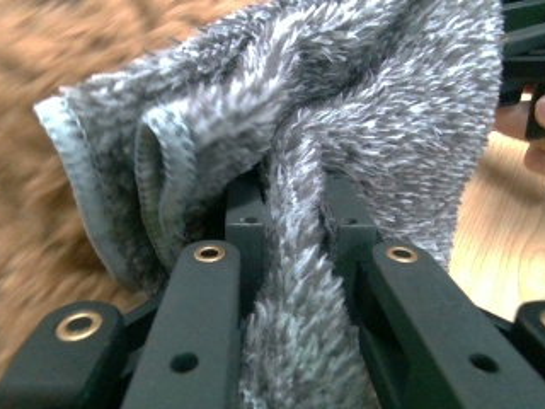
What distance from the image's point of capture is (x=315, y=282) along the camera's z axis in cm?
7.8

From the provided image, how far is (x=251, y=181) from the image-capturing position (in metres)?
0.10

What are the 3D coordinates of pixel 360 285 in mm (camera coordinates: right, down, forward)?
(19, 17, 79)

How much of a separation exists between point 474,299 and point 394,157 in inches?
4.81

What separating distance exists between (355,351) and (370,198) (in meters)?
0.04

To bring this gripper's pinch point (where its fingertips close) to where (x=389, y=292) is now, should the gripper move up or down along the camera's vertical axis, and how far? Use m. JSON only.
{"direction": "down", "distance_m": 0.020}

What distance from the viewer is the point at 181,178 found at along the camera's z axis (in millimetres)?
83

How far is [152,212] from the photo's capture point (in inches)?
3.52

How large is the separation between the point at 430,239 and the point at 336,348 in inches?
2.25

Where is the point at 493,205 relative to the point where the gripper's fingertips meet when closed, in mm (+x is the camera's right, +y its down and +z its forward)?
(133, 5, 120)

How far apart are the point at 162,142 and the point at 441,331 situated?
0.06 m

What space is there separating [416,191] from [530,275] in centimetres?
14.1

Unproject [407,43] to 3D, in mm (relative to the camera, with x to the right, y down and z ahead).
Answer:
(38, -45, 105)

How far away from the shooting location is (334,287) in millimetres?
79

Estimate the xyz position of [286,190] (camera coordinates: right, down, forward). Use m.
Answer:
(0.003, -0.003, 0.089)

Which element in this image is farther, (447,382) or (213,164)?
(213,164)

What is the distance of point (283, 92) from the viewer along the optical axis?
0.291ft

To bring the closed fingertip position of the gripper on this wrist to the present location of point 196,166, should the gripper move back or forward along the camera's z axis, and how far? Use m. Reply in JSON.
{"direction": "back", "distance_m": 0.023}

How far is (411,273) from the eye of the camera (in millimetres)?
68

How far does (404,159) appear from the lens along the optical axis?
0.10 metres

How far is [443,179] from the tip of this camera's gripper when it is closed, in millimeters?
49

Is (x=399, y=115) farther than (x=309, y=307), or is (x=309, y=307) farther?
(x=399, y=115)

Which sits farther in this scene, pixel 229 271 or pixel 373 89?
pixel 373 89

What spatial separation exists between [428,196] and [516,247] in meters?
0.14

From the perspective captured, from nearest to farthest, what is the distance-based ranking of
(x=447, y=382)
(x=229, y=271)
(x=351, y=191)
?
1. (x=447, y=382)
2. (x=229, y=271)
3. (x=351, y=191)

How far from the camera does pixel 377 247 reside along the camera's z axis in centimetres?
7.6

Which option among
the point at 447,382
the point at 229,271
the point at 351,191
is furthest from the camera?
the point at 351,191
